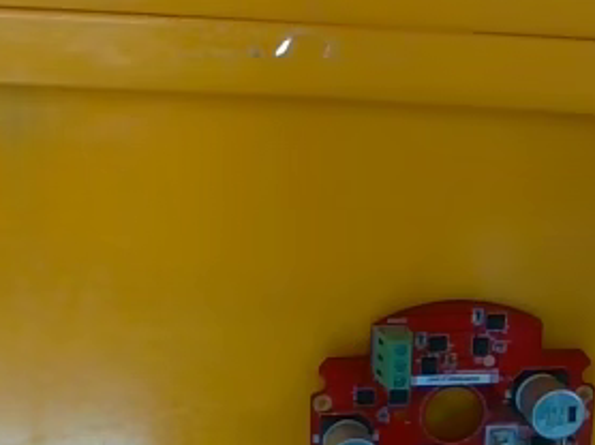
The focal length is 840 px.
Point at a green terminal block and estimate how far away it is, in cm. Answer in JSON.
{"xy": [392, 351], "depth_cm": 25.4}
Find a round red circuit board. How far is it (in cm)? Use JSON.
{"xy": [441, 431], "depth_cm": 27.2}
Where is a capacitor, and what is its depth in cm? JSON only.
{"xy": [544, 403], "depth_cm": 25.1}
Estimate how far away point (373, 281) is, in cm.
25.8
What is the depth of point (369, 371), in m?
0.263
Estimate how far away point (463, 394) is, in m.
0.268
